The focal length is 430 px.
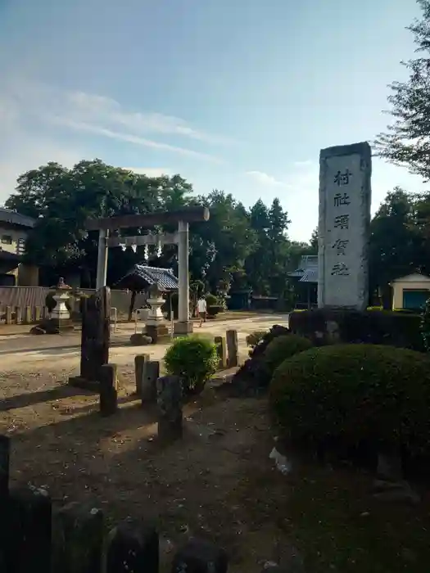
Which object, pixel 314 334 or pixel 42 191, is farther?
pixel 42 191

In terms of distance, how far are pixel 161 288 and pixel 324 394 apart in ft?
44.4

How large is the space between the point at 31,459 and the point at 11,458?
0.22 m

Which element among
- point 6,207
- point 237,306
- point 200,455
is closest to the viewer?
point 200,455

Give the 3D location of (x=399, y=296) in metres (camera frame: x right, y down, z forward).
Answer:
(10.65, 0.59, 24.98)

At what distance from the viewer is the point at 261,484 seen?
13.8 feet

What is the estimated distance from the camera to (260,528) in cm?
347

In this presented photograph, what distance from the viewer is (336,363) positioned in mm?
4191

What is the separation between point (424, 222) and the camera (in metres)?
17.0

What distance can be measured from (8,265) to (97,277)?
39.6 ft

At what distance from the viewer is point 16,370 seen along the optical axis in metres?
9.41

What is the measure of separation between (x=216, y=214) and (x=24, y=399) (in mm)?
34826

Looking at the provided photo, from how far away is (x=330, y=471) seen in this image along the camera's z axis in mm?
4203

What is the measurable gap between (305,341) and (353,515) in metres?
3.40

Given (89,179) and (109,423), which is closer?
(109,423)

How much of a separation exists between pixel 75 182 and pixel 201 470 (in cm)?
2887

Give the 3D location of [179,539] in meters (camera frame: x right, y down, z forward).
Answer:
(-0.27, 1.95, 3.33)

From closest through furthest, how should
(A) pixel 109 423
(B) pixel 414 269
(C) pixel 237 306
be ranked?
1. (A) pixel 109 423
2. (B) pixel 414 269
3. (C) pixel 237 306

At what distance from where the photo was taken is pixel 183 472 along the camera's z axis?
4.53m

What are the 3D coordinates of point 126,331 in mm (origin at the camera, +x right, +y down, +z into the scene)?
(-3736, 1920, 18266)

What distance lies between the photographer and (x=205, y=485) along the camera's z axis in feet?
14.0

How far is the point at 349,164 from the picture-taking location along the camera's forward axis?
7.71 meters
